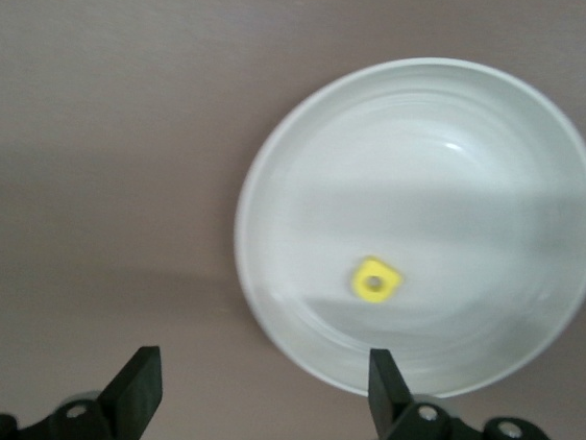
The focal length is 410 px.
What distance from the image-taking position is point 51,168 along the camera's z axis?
0.252m

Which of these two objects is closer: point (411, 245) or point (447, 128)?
point (447, 128)

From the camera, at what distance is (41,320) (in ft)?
0.926

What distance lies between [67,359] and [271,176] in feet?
0.671

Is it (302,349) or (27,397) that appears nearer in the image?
(302,349)

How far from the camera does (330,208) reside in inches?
9.46

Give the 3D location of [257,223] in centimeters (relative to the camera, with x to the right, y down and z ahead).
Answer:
(-2.1, 0.2, 23.2)

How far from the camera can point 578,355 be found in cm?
26.0

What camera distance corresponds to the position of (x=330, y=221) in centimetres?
24.3

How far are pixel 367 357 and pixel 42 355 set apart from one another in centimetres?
23.1

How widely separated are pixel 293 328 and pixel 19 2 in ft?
0.820

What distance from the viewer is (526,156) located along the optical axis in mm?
220

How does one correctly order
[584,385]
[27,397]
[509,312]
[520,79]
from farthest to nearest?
1. [27,397]
2. [584,385]
3. [509,312]
4. [520,79]

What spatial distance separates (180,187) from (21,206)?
0.108 m

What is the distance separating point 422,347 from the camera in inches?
10.17

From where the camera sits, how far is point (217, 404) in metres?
0.290

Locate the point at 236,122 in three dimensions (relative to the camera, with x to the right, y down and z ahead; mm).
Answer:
(-33, -58, 237)

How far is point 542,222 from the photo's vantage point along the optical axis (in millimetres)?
230

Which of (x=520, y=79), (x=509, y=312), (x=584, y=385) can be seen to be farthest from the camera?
(x=584, y=385)

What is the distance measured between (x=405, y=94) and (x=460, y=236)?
0.090 m

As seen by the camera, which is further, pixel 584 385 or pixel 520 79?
pixel 584 385

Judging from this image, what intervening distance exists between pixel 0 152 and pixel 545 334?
0.351 meters

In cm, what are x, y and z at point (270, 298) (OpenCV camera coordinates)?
(-1.4, 4.8, 24.6)
